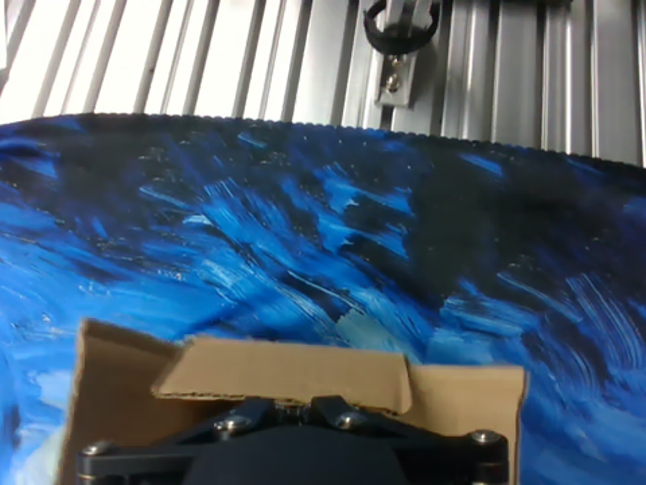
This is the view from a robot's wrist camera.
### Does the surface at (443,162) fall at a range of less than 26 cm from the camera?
No

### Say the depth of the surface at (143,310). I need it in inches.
16.5 in

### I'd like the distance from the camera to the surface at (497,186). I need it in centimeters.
45.2 cm

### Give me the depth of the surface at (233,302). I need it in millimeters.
421 mm

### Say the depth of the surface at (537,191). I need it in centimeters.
44.9 cm

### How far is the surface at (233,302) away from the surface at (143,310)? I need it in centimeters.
6.3 cm

